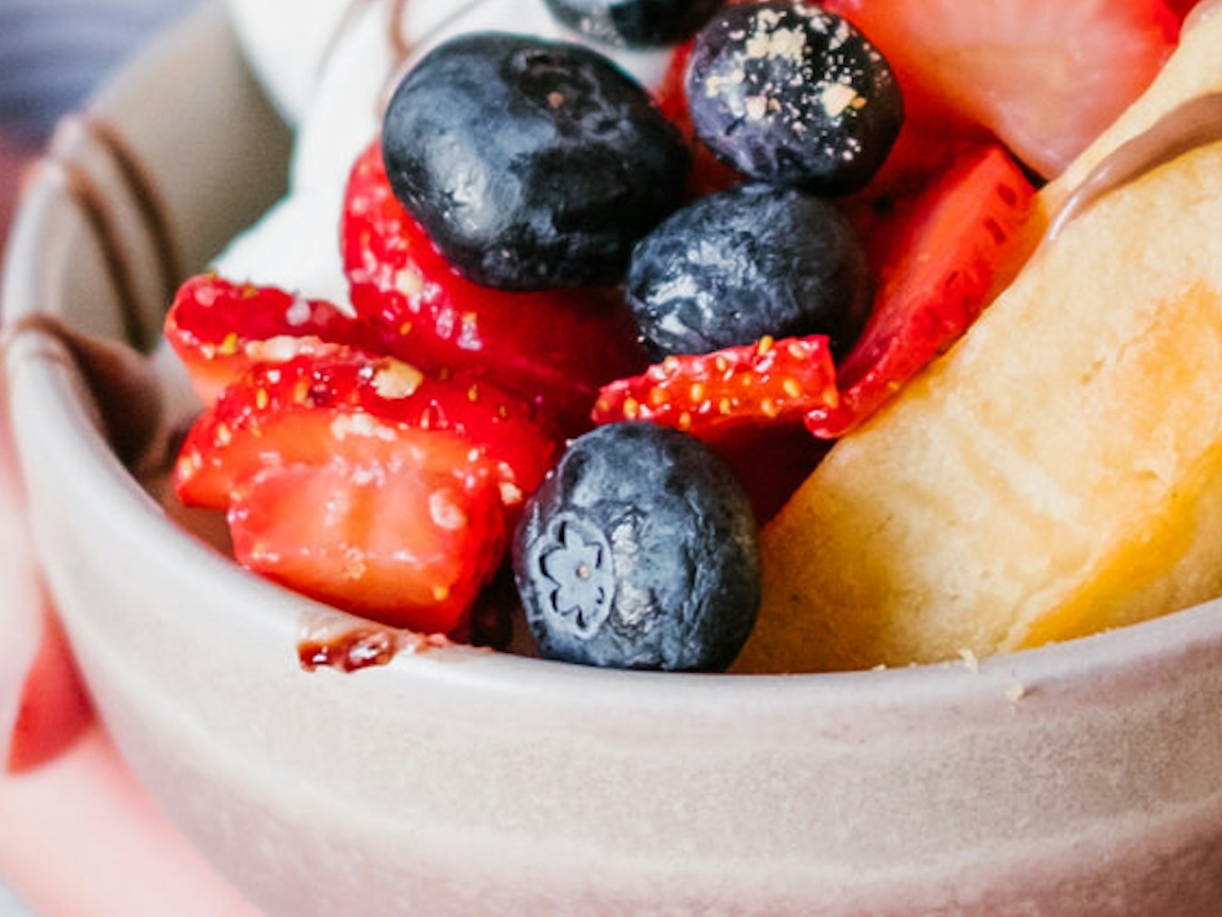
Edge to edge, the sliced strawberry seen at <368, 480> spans 2.4 centimeters.
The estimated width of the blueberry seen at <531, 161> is 1.8 centimeters.
